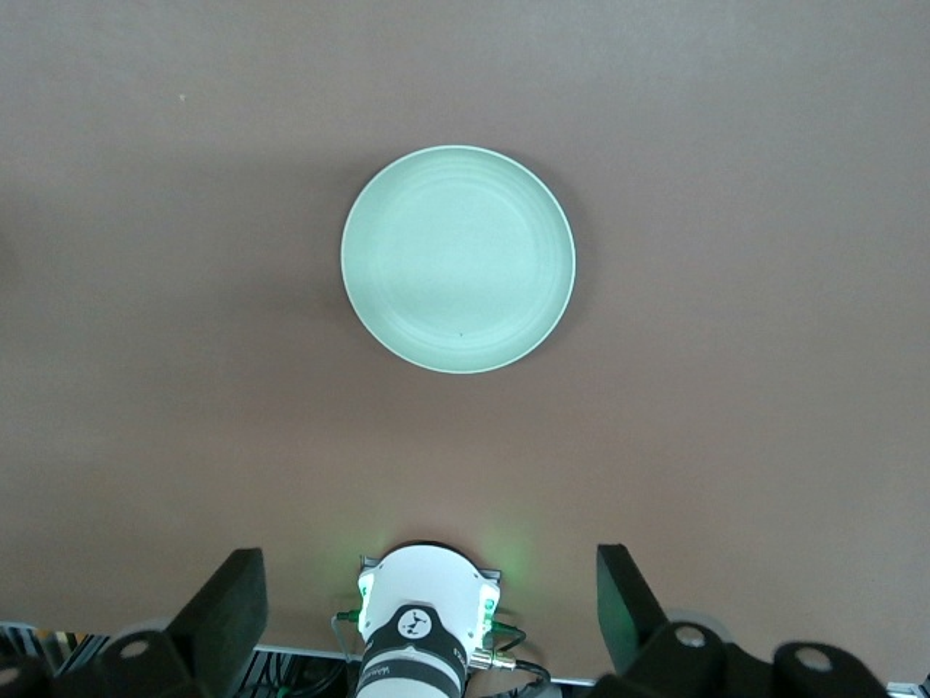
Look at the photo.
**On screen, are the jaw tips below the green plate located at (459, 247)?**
yes

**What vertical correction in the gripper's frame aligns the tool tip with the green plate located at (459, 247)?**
up: 11.5 cm

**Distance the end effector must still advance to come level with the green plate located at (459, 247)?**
40.0 cm

